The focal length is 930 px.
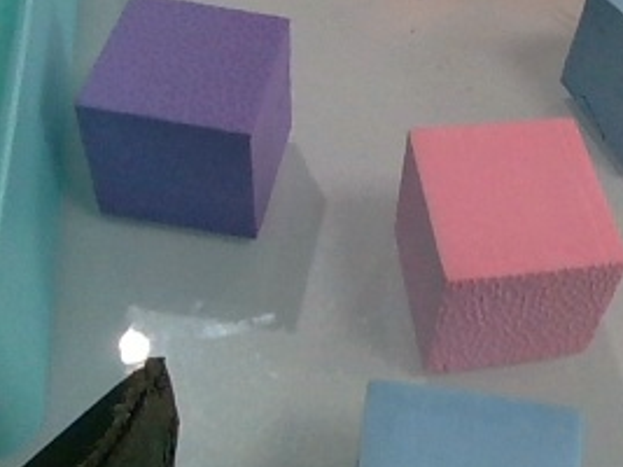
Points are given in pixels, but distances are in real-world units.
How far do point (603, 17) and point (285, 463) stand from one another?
0.21m

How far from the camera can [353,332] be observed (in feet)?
1.10

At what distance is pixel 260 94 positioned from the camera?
0.32 meters

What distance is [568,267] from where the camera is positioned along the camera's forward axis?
0.904ft

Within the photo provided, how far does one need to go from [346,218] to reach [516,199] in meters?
0.09

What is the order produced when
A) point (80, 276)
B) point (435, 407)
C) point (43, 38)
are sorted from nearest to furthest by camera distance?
point (435, 407), point (43, 38), point (80, 276)

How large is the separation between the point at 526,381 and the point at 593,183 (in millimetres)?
76

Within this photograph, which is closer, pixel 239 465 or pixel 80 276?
pixel 239 465

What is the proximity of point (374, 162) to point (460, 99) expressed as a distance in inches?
2.19

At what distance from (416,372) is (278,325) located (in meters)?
0.05

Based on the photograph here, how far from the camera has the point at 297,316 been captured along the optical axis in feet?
1.12

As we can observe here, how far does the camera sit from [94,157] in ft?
1.08

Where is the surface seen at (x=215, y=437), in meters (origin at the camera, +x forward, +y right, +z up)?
(0.314, -0.030, -0.065)

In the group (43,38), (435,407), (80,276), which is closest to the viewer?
(435,407)

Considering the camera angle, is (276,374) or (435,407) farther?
(276,374)

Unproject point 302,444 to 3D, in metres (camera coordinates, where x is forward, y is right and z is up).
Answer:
(0.312, -0.002, -0.068)

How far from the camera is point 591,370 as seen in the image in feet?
1.08

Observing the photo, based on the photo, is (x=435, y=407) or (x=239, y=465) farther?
(x=239, y=465)

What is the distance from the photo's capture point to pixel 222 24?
0.34 meters

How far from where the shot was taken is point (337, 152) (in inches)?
15.23

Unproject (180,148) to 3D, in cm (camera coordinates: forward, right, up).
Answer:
(31.6, -4.2, 2.9)

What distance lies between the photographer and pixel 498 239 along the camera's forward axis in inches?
11.08

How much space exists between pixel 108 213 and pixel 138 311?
44 mm
